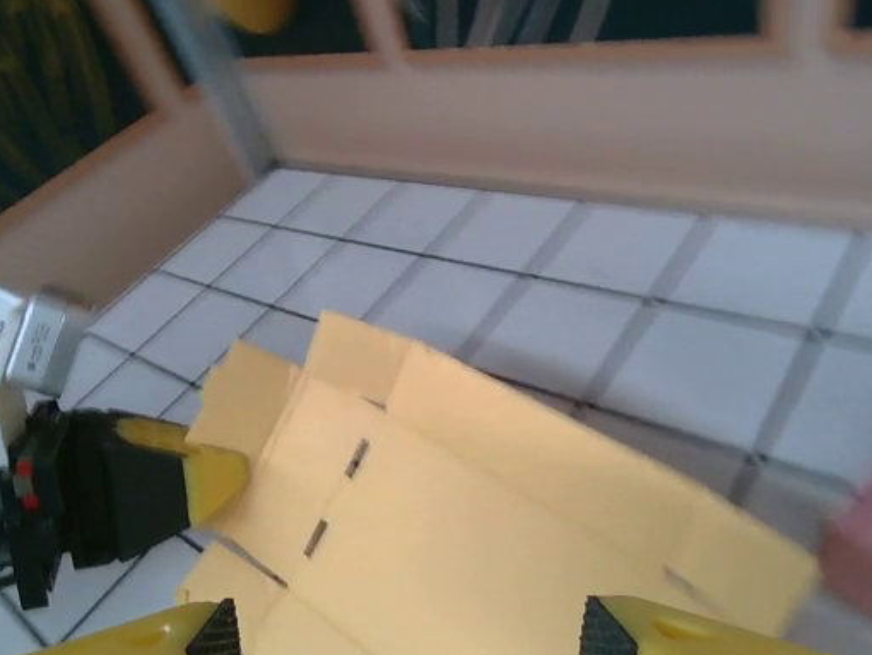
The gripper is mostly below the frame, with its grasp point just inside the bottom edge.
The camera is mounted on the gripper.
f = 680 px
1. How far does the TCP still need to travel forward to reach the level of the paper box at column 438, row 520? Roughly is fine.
About 17 centimetres.
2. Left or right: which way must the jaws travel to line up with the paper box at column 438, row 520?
Right.
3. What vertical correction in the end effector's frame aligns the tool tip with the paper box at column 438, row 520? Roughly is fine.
Down by 11 centimetres.
